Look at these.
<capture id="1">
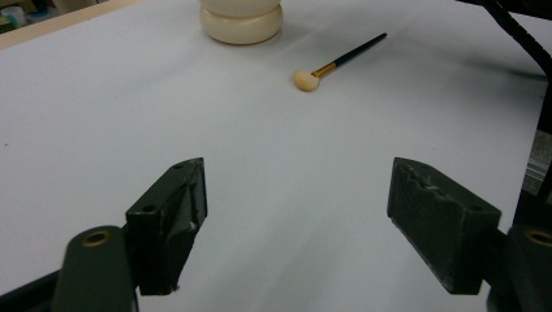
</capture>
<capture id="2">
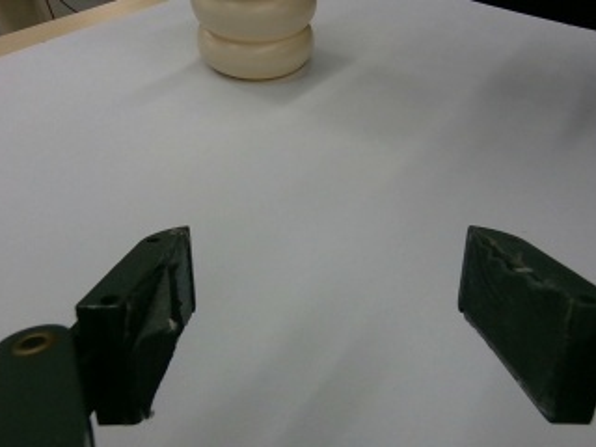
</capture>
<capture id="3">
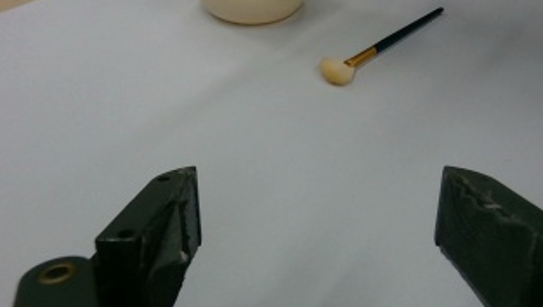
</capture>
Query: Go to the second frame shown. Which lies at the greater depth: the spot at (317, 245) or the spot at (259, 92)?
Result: the spot at (259, 92)
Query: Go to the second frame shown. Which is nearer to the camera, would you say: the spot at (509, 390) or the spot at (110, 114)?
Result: the spot at (509, 390)
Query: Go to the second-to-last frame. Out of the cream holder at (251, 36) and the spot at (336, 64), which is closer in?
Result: the cream holder at (251, 36)
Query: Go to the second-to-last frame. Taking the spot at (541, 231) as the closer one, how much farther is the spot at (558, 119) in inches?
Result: ~3.4 in
